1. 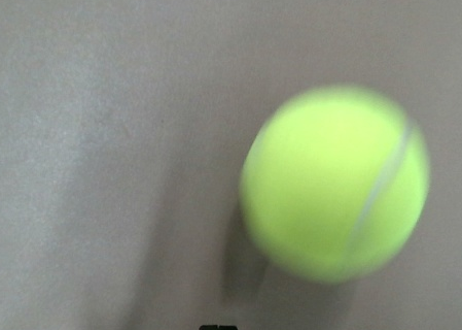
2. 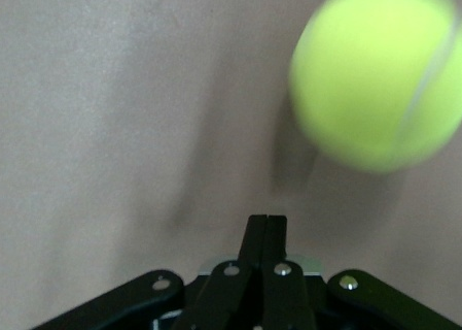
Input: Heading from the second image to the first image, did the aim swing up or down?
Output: up
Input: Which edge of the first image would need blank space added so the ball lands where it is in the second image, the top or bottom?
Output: bottom
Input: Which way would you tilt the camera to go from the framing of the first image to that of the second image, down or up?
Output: down
